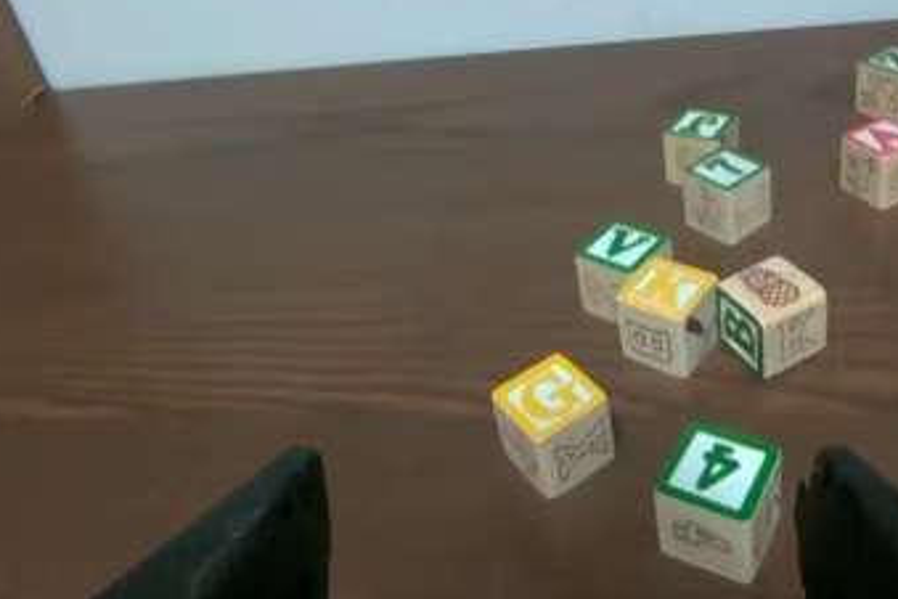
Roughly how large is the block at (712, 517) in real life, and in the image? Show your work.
Real size ≈ 4.1 cm
Opposite edges: (695, 565), (743, 436)
Apparent size = √((743 - 695)² + (565 - 436)²) = 138 px
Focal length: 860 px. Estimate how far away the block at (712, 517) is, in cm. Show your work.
Depth = focal length · real size / apparent size = 860 · 4.1 / 138 = 25.6 cm
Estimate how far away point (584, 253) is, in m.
0.359
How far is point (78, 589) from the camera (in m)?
0.288
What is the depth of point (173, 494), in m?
0.318
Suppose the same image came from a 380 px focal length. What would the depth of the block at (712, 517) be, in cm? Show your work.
Depth = focal length · real size / apparent size = 380 · 4.1 / 138 = 11.3 cm
